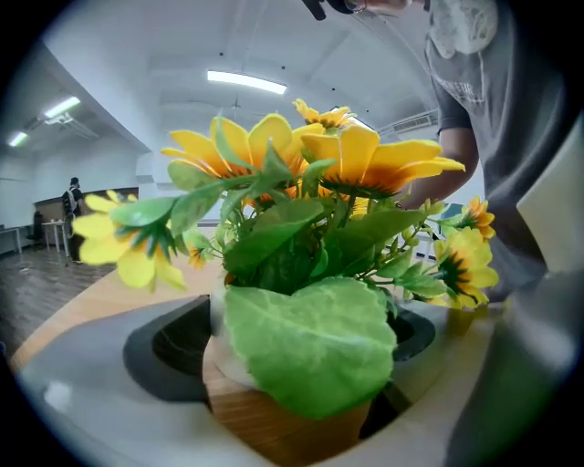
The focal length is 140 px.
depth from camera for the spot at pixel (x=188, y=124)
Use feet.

7.1

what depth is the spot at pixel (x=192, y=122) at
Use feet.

7.2

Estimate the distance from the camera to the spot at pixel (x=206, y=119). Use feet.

7.6

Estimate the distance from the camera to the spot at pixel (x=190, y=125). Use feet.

7.2

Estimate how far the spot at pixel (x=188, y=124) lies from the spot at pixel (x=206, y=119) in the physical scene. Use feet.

1.4

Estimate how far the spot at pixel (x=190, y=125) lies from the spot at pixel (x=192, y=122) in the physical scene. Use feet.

0.3

